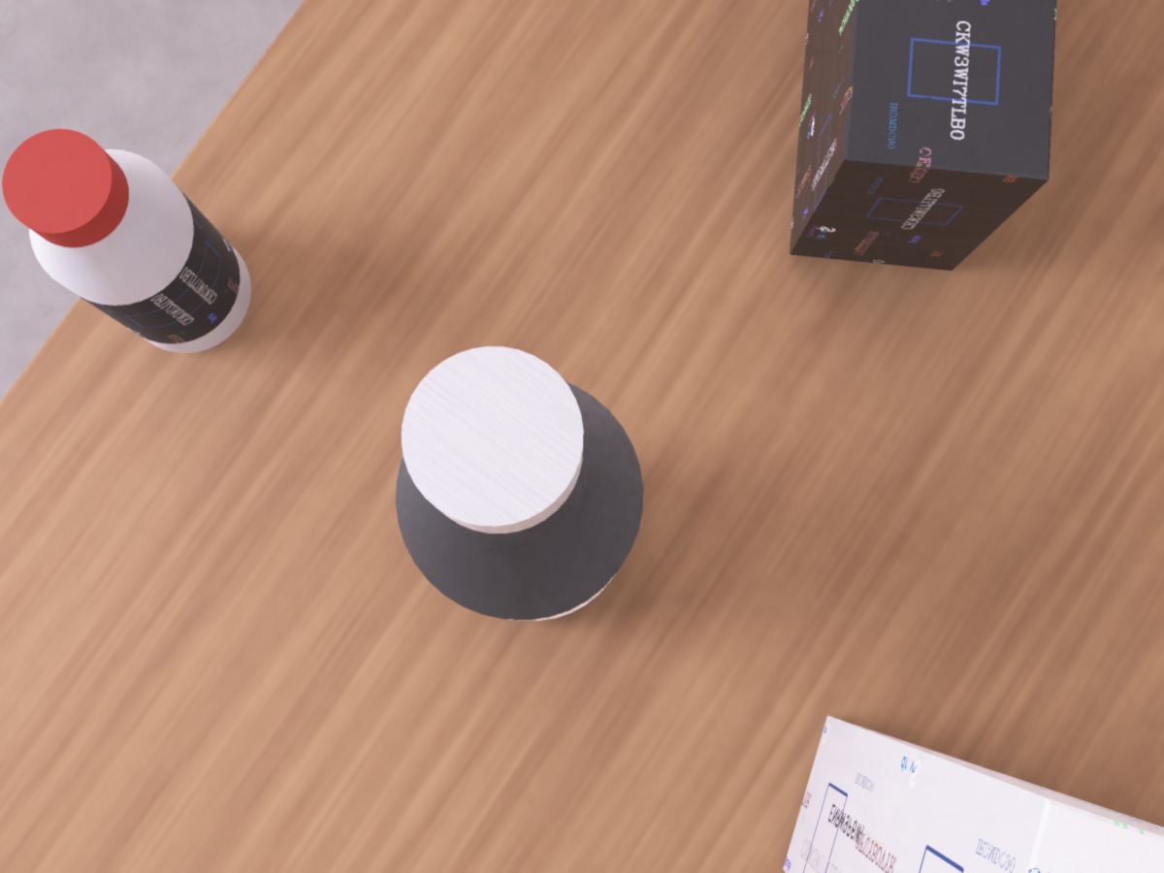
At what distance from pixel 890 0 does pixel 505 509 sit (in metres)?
0.24

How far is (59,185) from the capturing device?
12.90 inches

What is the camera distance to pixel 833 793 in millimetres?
373

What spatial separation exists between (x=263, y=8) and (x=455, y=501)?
1.19 metres

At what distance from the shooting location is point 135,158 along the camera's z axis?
1.177 feet

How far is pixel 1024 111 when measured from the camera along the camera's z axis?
352 mm

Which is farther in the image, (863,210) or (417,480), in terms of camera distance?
(863,210)

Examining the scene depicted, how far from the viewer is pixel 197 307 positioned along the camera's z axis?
1.304 ft

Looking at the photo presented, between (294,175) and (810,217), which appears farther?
(294,175)

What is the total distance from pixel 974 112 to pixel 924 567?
160 mm

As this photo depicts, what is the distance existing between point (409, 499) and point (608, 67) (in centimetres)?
24.1

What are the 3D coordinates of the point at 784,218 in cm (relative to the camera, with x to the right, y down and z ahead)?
(7.5, -8.1, 44.4)

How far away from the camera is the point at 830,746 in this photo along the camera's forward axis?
39.7 centimetres

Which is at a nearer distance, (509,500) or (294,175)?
(509,500)

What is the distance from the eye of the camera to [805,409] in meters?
0.43

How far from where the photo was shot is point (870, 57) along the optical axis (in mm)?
354

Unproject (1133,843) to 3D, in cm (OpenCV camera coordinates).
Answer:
(10.1, 7.5, 21.9)
